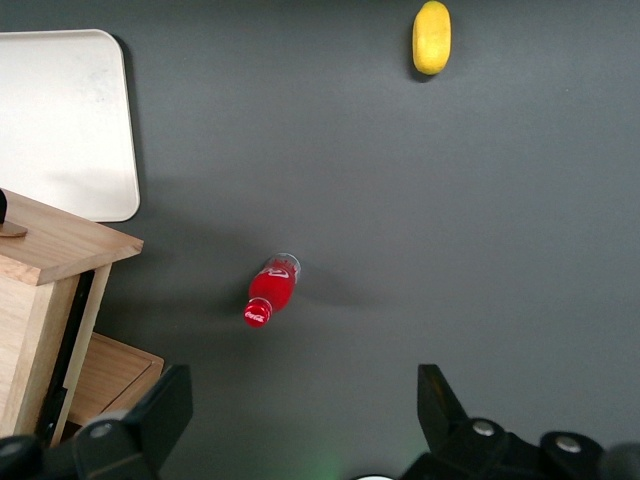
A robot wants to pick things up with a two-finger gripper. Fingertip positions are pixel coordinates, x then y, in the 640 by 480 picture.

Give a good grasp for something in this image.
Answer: [[242, 294], [280, 315]]

